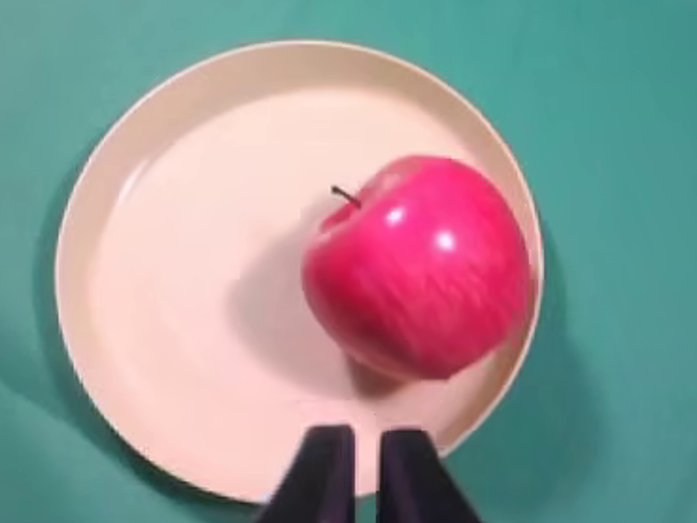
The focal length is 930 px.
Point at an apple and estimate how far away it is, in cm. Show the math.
Pixel: (418, 269)
Edges: (315, 315), (518, 227)
Apparent size = √((518 - 315)² + (315 - 227)²) = 221 px
Physical size ≈ 7.4 cm
Depth = focal length × physical size / apparent size = 930 × 7.4 / 221 = 31.1 cm
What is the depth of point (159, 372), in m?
0.358
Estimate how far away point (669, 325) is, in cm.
37.0
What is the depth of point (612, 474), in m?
0.353
